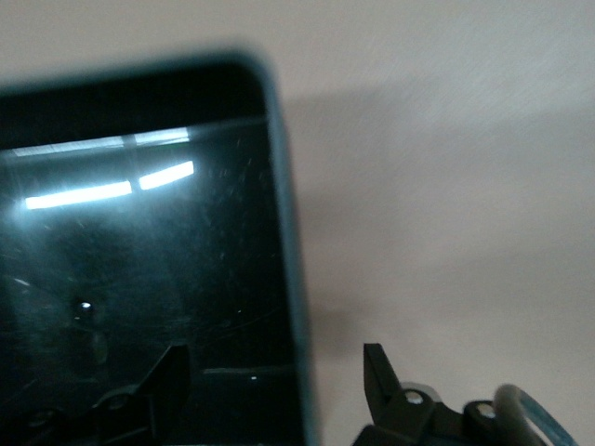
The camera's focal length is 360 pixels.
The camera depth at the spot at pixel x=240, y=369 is 23.6 cm.
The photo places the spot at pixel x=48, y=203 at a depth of 22.3 cm.
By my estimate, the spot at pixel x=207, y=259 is 22.4 cm from the camera.
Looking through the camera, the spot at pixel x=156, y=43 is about 21.6 cm away.
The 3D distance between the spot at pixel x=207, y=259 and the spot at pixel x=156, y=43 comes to 13.6 cm.
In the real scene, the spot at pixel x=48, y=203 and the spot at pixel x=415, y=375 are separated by 26.0 cm, point to point.
